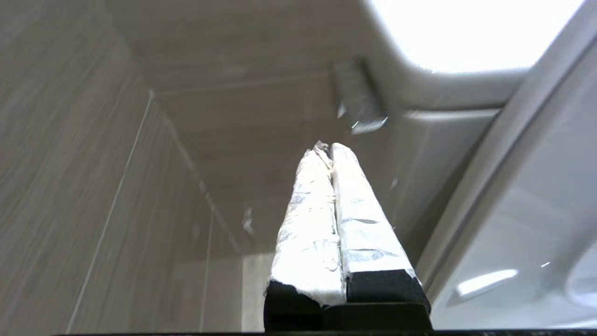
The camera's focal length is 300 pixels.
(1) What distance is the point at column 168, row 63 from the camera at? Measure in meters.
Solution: 0.432 meters
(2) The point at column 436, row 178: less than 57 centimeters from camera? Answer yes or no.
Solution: yes
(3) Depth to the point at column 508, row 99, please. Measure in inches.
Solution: 7.3 inches
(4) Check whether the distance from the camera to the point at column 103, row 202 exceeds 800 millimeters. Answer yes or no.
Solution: no
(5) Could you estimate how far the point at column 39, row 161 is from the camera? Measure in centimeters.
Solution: 25.4 centimeters
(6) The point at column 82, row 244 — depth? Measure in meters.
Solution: 0.294 meters
